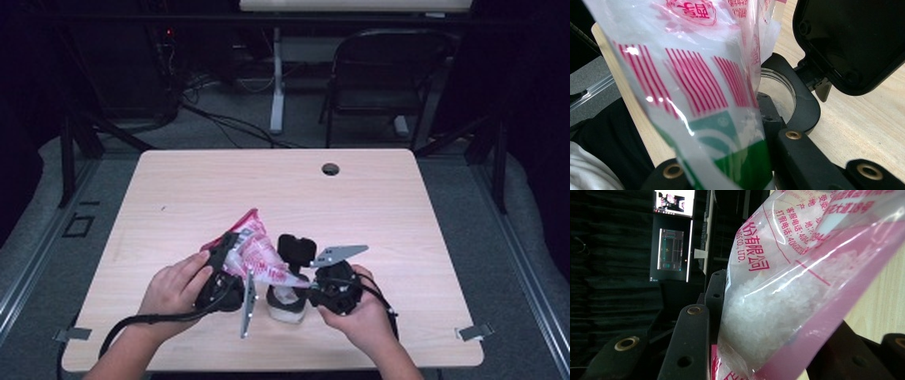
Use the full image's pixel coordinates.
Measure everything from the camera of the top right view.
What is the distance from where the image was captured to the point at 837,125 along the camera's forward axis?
19.1 centimetres

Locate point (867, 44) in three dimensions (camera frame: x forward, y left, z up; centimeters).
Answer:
(9.1, -6.5, 2.5)

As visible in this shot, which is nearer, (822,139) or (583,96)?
(822,139)

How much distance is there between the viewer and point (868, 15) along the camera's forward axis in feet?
0.28

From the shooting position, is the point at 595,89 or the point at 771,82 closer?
the point at 771,82

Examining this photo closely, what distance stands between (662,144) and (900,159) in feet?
0.82

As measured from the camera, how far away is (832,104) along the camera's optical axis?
0.664ft

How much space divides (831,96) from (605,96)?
4.328 ft

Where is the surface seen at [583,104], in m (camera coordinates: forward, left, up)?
(1.135, 0.981, -0.056)

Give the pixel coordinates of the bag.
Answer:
(697, 78)

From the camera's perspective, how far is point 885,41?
0.272ft

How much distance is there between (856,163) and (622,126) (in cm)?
35.7

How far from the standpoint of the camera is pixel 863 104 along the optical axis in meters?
0.20

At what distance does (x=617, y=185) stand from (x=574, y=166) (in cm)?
6.0

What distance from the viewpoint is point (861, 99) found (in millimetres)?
199

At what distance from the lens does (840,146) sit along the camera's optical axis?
0.18 meters

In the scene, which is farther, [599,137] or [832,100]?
[599,137]

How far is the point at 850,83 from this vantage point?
10.7 centimetres
